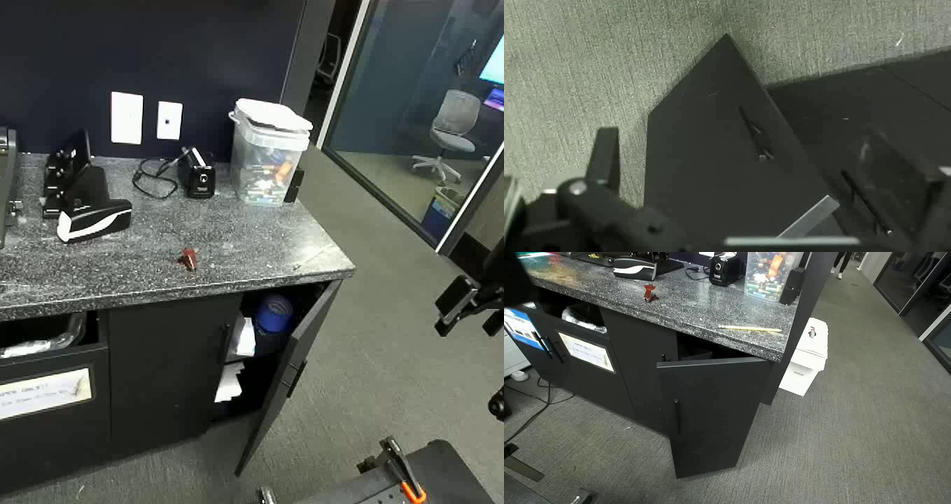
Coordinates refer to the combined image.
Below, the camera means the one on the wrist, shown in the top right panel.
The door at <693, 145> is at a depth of 90.4 cm.
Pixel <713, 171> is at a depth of 77.1 cm.
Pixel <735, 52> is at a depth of 102.6 cm.
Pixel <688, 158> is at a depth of 88.2 cm.
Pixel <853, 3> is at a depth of 126.1 cm.
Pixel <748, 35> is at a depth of 126.0 cm.
